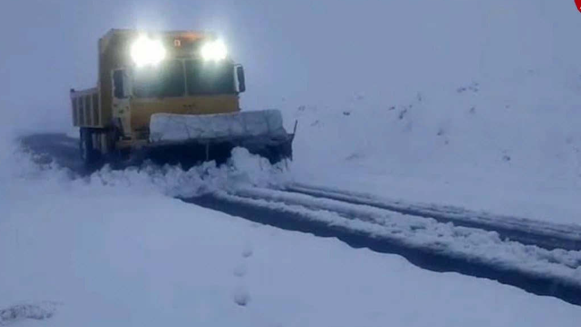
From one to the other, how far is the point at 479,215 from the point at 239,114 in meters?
5.53

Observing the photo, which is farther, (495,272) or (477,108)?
(477,108)

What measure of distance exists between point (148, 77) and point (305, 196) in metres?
4.44

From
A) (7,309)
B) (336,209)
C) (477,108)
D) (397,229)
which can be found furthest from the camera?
(477,108)

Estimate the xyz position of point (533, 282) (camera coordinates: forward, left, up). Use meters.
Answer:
(7.11, -2.08, -1.02)

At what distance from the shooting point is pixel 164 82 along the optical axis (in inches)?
611

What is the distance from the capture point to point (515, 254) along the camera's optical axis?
8.15 meters

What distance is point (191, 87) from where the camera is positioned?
15.8 meters

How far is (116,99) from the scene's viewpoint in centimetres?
1579

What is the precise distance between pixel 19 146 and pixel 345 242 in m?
20.5

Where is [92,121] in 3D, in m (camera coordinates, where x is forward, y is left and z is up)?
(17.72, 4.25, 0.90)

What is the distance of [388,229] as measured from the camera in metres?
9.55

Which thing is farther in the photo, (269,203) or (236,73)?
(236,73)

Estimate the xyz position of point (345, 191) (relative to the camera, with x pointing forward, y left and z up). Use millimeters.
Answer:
(13487, -889, -456)

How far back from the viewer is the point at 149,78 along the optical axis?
15400 mm

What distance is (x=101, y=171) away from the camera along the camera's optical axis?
14.8 metres

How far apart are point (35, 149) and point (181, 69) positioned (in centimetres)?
1166

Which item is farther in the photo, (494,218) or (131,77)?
(131,77)

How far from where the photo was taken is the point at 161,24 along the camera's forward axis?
48388 mm

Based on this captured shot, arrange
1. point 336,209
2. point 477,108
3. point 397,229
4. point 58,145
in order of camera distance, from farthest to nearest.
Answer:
point 58,145 > point 477,108 > point 336,209 > point 397,229

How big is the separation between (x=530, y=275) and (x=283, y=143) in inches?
316

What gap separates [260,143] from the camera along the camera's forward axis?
14.7 meters

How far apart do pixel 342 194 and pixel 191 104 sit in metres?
4.07
